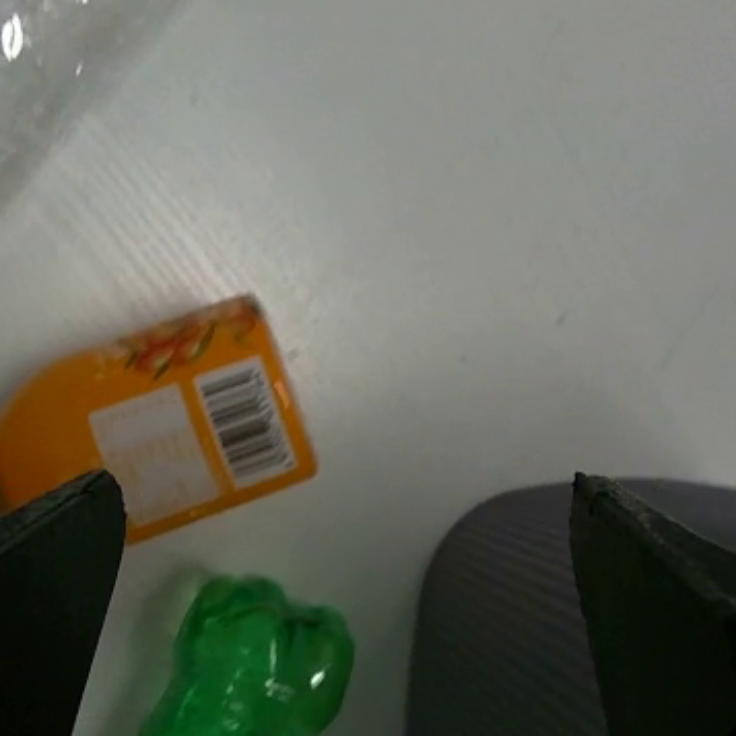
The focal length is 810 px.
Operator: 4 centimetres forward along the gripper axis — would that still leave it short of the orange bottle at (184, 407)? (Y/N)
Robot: Y
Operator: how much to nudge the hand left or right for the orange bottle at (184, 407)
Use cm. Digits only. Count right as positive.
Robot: -4.8
